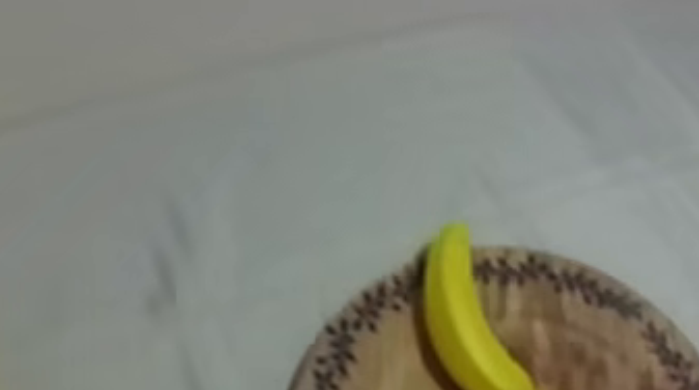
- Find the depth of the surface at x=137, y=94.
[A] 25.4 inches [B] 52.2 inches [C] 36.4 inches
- A
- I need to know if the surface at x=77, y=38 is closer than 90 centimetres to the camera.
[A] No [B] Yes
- B
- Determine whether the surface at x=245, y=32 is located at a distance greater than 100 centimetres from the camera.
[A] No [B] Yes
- A
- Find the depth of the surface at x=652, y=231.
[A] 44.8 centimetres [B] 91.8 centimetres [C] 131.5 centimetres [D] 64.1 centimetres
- D
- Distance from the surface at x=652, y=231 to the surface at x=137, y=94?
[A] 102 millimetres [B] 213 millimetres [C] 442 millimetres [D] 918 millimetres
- C
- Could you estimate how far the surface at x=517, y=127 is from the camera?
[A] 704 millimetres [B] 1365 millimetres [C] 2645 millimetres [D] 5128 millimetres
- A
